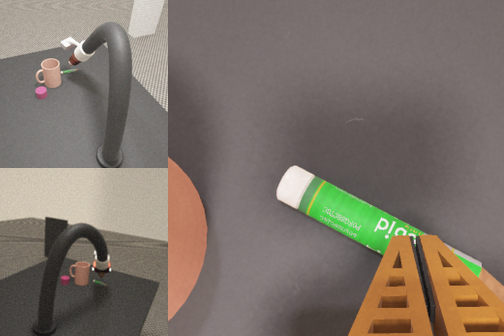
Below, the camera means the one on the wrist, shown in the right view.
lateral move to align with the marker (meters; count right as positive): -0.013
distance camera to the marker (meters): 0.164
